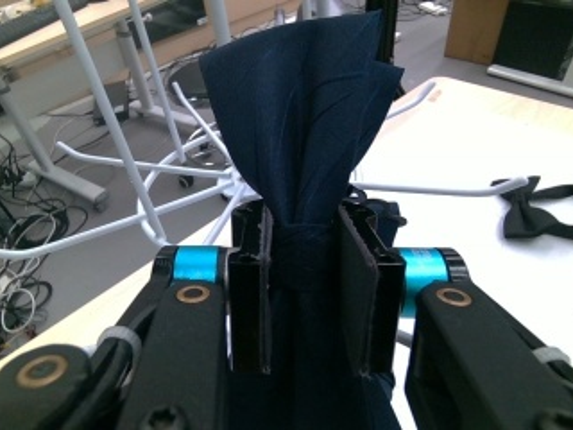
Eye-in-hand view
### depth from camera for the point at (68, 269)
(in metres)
1.302 m

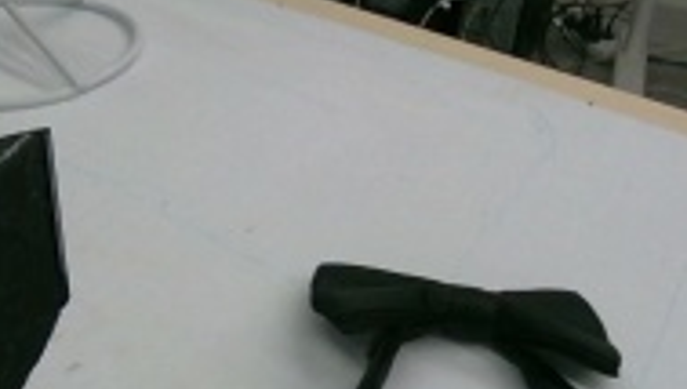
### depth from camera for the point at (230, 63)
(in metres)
0.427 m

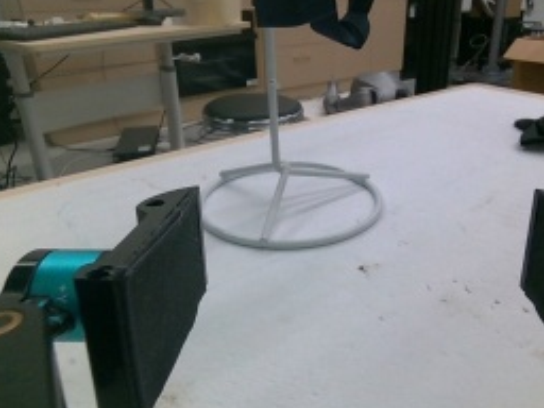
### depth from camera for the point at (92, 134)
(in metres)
2.611 m

